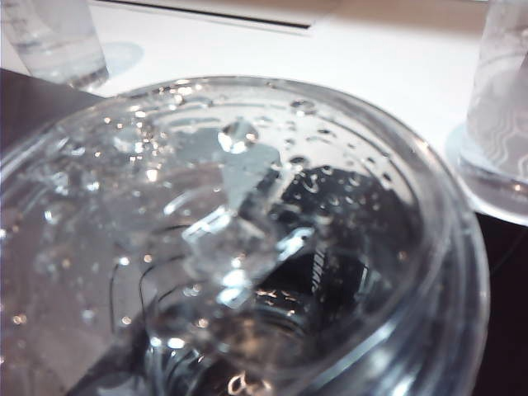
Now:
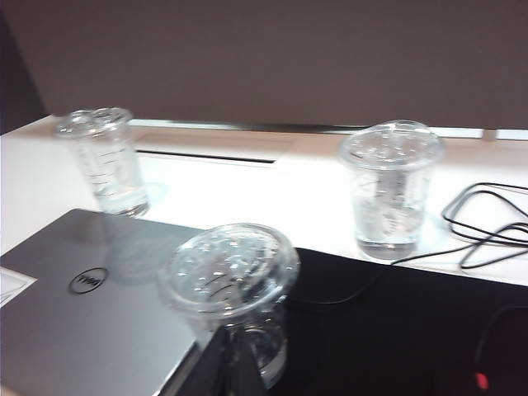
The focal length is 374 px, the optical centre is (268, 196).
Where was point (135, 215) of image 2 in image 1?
[84, 86]
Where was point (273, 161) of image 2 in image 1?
[308, 26]
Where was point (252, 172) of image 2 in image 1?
[274, 40]
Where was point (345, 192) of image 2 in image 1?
[428, 81]
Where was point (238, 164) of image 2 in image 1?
[254, 27]
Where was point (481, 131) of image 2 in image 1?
out of view
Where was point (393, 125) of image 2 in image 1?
out of view
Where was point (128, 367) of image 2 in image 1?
out of view
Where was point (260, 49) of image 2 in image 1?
out of view
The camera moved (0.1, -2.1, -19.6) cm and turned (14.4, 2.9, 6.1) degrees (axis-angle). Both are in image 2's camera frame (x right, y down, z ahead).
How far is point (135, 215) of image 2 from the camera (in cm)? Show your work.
Same point in image 1: (84, 86)
Lens distortion: small
With the camera's turn undone = (84, 86) rotated by (-14.4, -2.9, -6.1) degrees = (61, 202)
Disparity in x = 61 - 135 = -74 px
Pixels from centre = 61 - 268 = -207 px
Depth = (focal length * move right - pixels from centre * move ahead) / disparity = (374 * 0.1 - (-207) * (-19.6)) / (-74) = (37.4 - 4057.2) / (-74) = -4019.8 / (-74) = 54.3 cm
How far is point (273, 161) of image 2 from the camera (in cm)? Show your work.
Same point in image 1: (308, 26)
Lens distortion: small
With the camera's turn undone = (308, 26) rotated by (-14.4, -2.9, -6.1) degrees = (275, 128)
Disparity in y = 128 - 161 = -33 px
Pixels from centre = 128 - 196 = -68 px
Depth = (focal length * move down - pixels from centre * move ahead) / disparity = (374 * (-2.1) - (-68) * (-19.6)) / (-33) = (-785.4 - 1332.8) / (-33) = -2118.2 / (-33) = 64.2 cm
